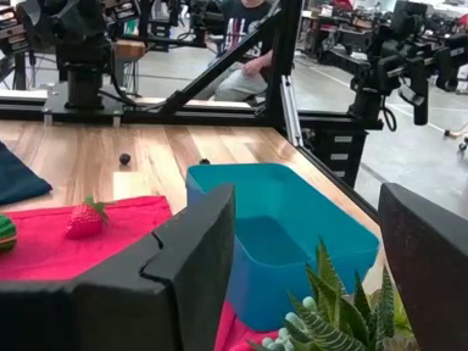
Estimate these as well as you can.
If only the right half of the picture were kept, would the strawberry at column 88, row 215 be cropped out?
=> Yes
Suppose the arm on whichever side of the frame is closer handles the strawberry at column 88, row 215. Is that the right-side arm?
=> No
